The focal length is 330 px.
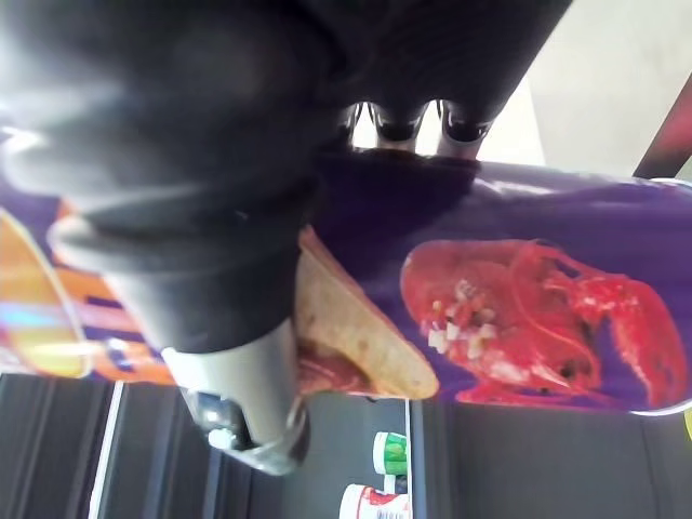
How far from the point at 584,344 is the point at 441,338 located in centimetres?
3.9

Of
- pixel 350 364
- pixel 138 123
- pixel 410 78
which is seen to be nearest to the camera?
pixel 138 123

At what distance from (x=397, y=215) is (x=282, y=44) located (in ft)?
0.149

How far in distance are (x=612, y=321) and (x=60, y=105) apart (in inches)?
4.85

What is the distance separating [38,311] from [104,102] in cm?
7.1

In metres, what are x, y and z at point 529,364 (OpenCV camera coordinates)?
(0.053, 0.026, 0.091)

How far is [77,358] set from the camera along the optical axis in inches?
3.79

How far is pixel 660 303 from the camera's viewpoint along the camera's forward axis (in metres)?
0.085

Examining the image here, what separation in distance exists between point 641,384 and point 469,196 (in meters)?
0.073

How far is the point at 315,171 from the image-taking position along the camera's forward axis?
0.067m

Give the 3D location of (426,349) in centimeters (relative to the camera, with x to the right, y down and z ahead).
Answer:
(2.4, 2.1, 9.1)

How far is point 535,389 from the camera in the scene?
94mm

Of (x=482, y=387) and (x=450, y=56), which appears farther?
(x=482, y=387)

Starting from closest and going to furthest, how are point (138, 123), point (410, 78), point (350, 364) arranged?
point (138, 123)
point (410, 78)
point (350, 364)

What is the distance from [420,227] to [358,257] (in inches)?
0.69

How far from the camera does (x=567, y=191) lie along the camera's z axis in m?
0.082

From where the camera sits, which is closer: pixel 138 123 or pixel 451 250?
pixel 138 123

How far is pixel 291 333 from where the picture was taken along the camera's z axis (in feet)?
0.242

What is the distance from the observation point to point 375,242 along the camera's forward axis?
0.080 m

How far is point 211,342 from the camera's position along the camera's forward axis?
0.065 meters

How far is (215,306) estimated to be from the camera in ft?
0.199

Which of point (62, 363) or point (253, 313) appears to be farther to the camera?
point (62, 363)

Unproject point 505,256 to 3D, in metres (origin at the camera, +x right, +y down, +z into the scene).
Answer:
(0.043, -0.004, 0.084)
